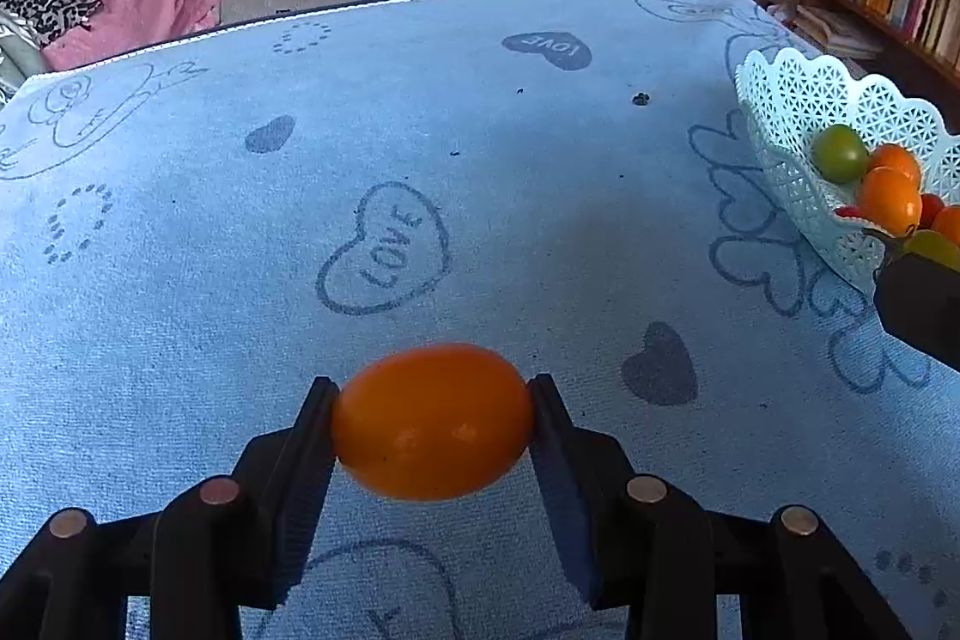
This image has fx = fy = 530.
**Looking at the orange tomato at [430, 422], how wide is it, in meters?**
~0.042 m.

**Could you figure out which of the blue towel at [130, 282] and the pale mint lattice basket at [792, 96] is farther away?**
The pale mint lattice basket.

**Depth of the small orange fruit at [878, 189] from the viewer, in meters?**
~0.203 m.

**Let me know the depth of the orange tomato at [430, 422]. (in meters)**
~0.100 m.

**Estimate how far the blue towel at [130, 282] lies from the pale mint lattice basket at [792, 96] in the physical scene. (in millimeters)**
~384 mm.

